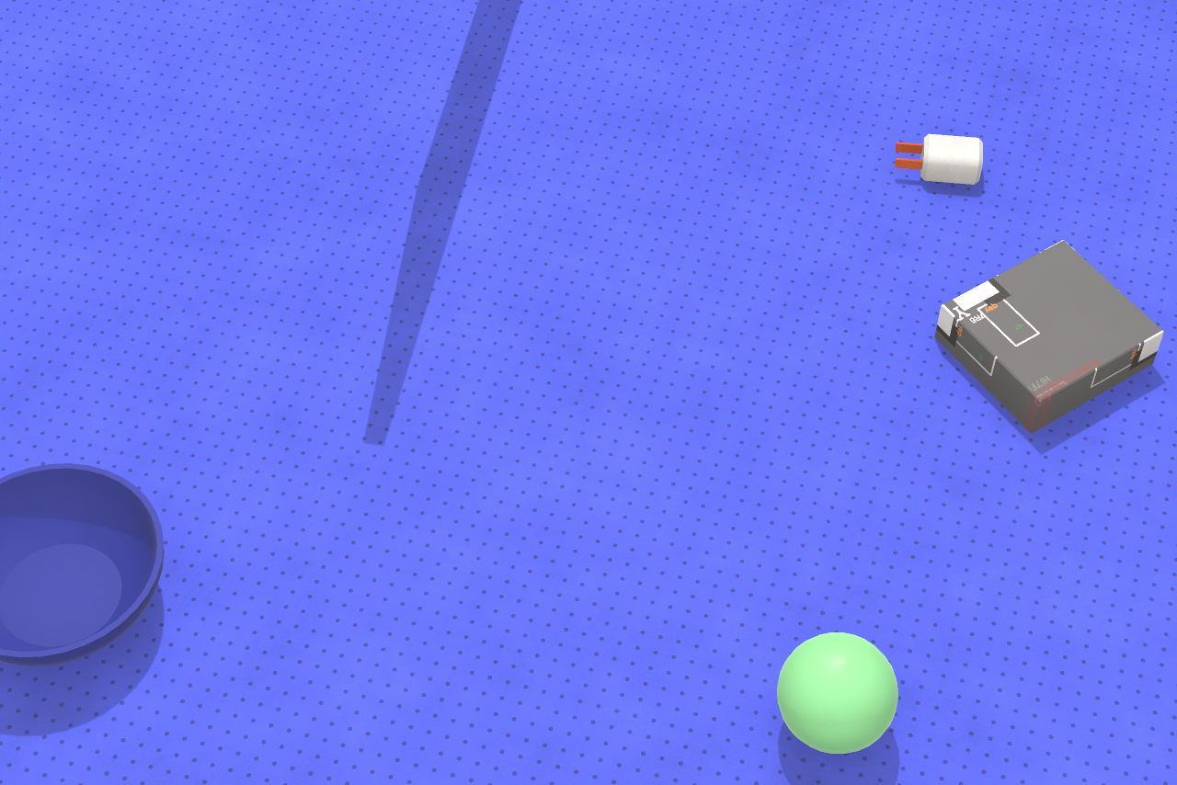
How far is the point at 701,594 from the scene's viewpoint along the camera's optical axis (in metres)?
0.96

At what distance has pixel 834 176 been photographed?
3.720 ft

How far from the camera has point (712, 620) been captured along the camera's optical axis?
3.118 feet

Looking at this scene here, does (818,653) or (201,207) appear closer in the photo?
(818,653)

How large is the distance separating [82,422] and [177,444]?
0.172 feet

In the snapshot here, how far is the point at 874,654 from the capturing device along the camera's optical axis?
2.896 feet

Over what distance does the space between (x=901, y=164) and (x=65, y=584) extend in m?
0.51

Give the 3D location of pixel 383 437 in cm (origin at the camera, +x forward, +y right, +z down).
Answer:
(101.8, -10.4, 2.3)

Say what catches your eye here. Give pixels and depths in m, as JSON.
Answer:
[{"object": "charger", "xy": [944, 158], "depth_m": 1.115}, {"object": "box", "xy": [1047, 335], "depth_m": 1.024}]

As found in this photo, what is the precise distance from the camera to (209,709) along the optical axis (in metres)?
0.92

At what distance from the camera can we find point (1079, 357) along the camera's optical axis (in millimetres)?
1016

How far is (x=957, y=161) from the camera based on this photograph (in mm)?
1114

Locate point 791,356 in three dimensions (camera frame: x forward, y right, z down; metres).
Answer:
(1.052, 0.106, -0.019)

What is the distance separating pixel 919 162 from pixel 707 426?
21.6 cm

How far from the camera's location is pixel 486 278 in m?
1.09

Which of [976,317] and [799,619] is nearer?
[799,619]

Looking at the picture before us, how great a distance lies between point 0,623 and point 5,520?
52 millimetres

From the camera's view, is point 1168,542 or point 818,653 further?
point 1168,542
